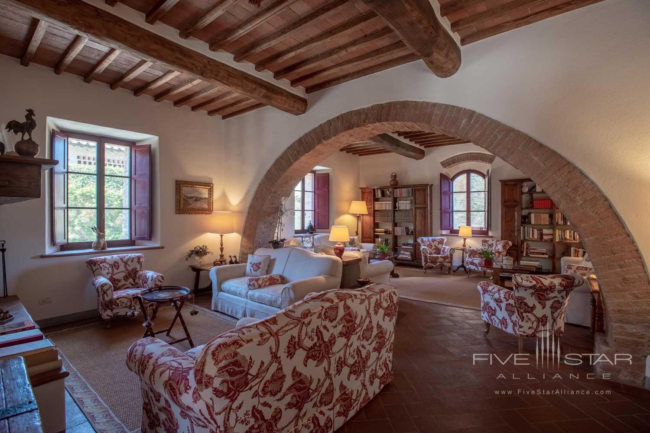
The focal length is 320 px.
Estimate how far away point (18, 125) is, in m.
2.287
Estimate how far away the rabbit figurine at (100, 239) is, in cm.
462.9
